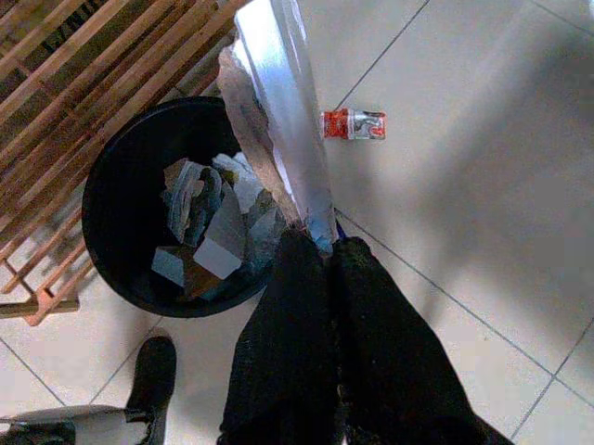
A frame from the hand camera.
Q1. Compute the depth difference, the spot at pixel column 548, row 394 minus the silver wrapper near column 283, row 111. (in centimetres) Tell me briefly.
A1. Approximately 55 cm.

Q2. How far from the spot at pixel column 214, row 295 is the silver wrapper near column 283, row 111? (in centimetres) Tell me briefly.
A2. Around 42 cm, point to point.

Q3. Compared with the spot at pixel column 339, row 113, is the spot at pixel column 214, row 295 closer to the camera?
A3. Yes.

Q4. How far does the camera sit from the spot at pixel column 133, row 152? (in centimetres) Tell me briefly.
A4. I'd say 51 cm.

Q5. Which sits closer to the camera, the spot at pixel column 511, row 19 or the spot at pixel column 504, row 302, in this frame? Tell me briefly.
A5. That would be the spot at pixel column 504, row 302.

